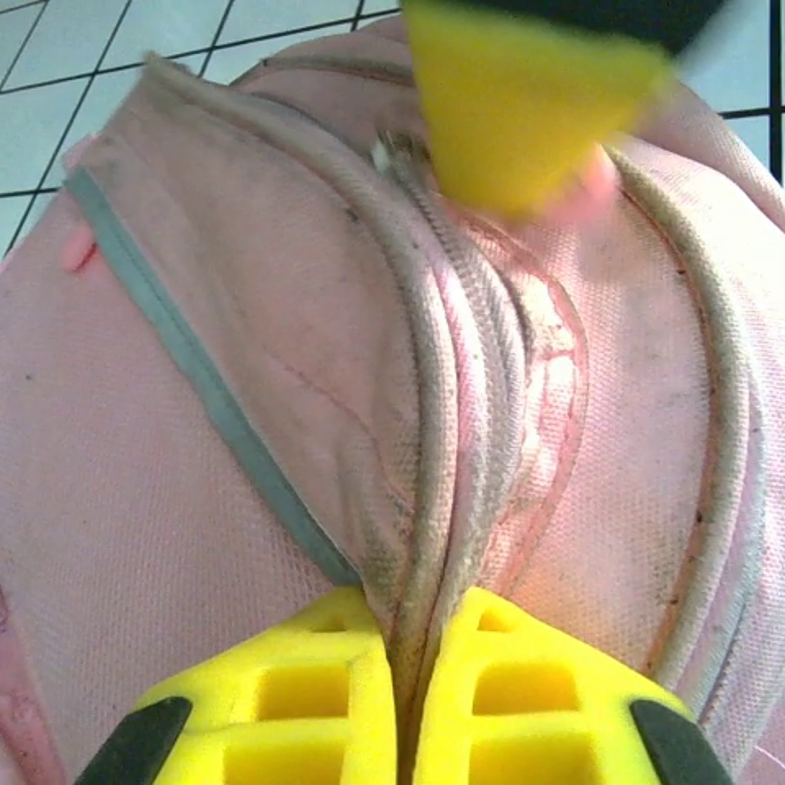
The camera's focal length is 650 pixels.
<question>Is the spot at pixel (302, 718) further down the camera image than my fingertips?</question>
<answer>yes</answer>
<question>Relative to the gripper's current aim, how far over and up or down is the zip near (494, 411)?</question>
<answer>1 centimetre right, then 3 centimetres up</answer>
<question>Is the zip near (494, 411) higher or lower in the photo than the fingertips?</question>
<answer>higher</answer>
